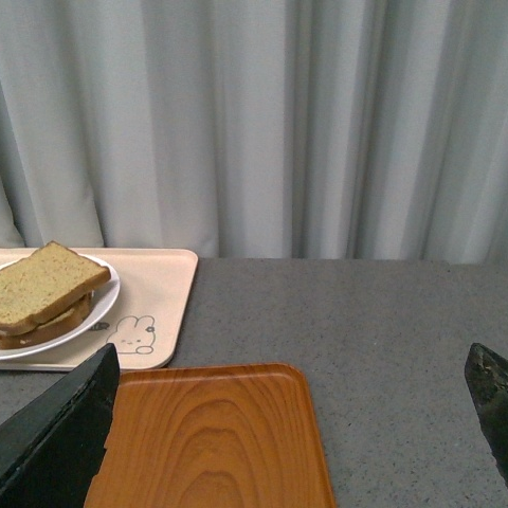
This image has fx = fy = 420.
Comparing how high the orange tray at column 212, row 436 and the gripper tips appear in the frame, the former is lower.
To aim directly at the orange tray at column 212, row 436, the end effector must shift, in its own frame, down.
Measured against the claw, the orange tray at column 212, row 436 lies left.
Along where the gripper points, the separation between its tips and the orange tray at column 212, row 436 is 189 mm.
